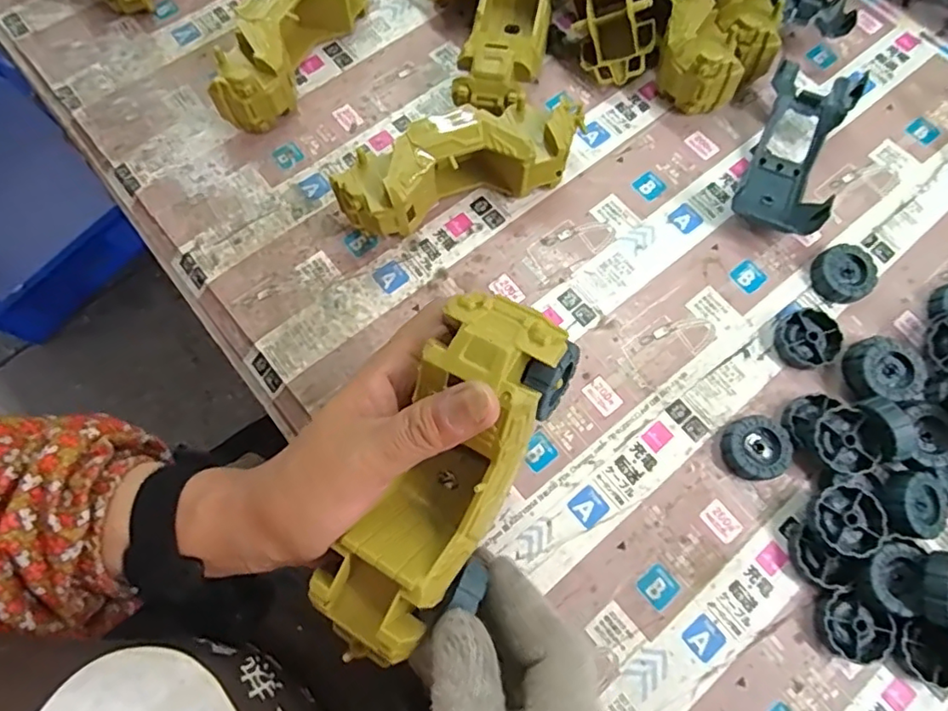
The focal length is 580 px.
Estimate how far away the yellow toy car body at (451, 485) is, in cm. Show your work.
Edge pixels: (524, 305), (346, 661)
True size: about 17.8 cm
Size in the image = sqrt((524 - 346)^2 + (661 - 305)^2) = 398 px
Depth = focal length * true size / size in the image = 580 * 17.8 / 398 = 25.9 cm
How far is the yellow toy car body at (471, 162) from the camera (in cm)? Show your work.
Edge pixels: (337, 202), (583, 121)
True size: about 17.6 cm
Size in the image = sqrt((583 - 337)^2 + (202 - 121)^2) = 259 px
Depth = focal length * true size / size in the image = 580 * 17.6 / 259 = 39.4 cm
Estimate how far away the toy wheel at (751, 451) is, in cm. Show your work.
Edge pixels: (719, 448), (793, 448)
True size: about 4.6 cm
Size in the image = 793 - 719 = 74 px
Depth = focal length * true size / size in the image = 580 * 4.6 / 74 = 36.1 cm
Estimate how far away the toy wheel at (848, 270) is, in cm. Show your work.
Edge pixels: (809, 273), (877, 273)
True size: about 4.6 cm
Size in the image = 877 - 809 = 68 px
Depth = focal length * true size / size in the image = 580 * 4.6 / 68 = 39.2 cm
